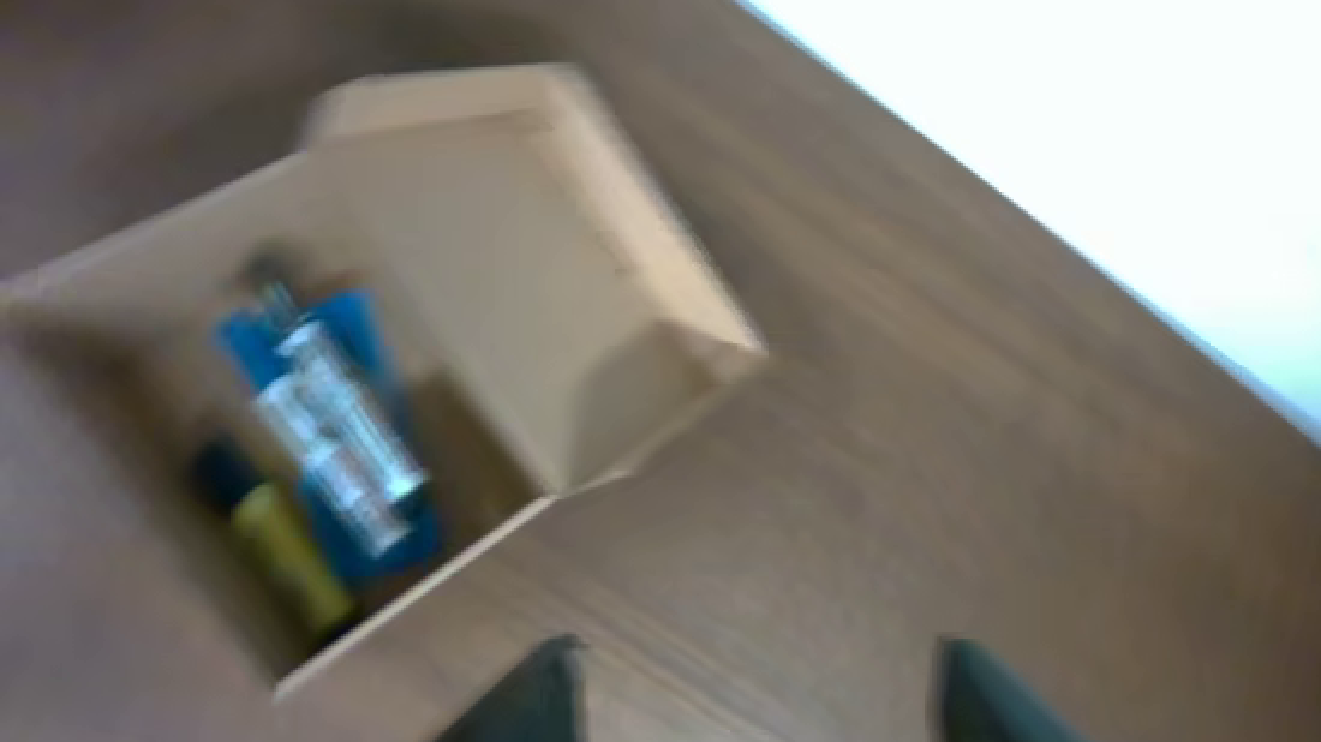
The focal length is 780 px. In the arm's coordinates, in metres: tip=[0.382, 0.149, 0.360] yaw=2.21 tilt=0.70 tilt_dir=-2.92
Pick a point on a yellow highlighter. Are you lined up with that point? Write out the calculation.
Yellow highlighter: at (243, 493)
Where the gripper would land, going straight down: (552, 575)
Offset right in the image ≈ -0.154 m
Offset up in the image ≈ 0.040 m
Image right, in the arm's axes = (cos(yaw), sin(yaw)) = (cos(2.21), sin(2.21)) = (-0.597, 0.803)
Image up, in the arm's axes = (-sin(yaw), cos(yaw)) = (-0.803, -0.597)
Move = offset right * image right + offset up * image up = -0.154 * (-0.597, 0.803) + 0.040 * (-0.803, -0.597) = (0.060, -0.148) m
Target = tip + move = (0.382, 0.149) + (0.060, -0.148) = (0.442, 0.001) m
Length of the move = sqrt(0.060^2 + (-0.148)^2) = 0.160 m
Lined up (within 0.02 m)? 0.160 >= 0.02, so no
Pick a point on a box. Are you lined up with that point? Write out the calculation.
Box: at (462, 198)
Where the gripper would land, going straight down: (552, 575)
Offset right in the image ≈ -0.061 m
Offset up in the image ≈ 0.189 m
Image right, in the arm's axes = (cos(yaw), sin(yaw)) = (cos(2.21), sin(2.21)) = (-0.597, 0.803)
Image up, in the arm's axes = (-sin(yaw), cos(yaw)) = (-0.803, -0.597)
Move = offset right * image right + offset up * image up = -0.061 * (-0.597, 0.803) + 0.189 * (-0.803, -0.597) = (-0.115, -0.162) m
Target = tip + move = (0.382, 0.149) + (-0.115, -0.162) = (0.267, -0.013) m
Length of the move = sqrt((-0.115)^2 + (-0.162)^2) = 0.199 m
Lined up (within 0.02 m)? 0.199 >= 0.02, so no
